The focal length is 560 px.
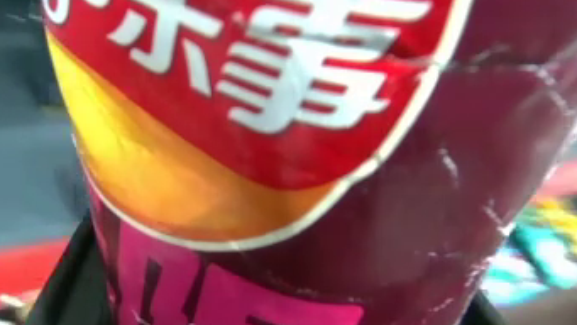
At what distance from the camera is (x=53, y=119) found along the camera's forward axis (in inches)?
18.12

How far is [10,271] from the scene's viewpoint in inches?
14.50

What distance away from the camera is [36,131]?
1.453 feet

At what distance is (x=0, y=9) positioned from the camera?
1.754ft

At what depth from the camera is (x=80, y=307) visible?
8.1 cm
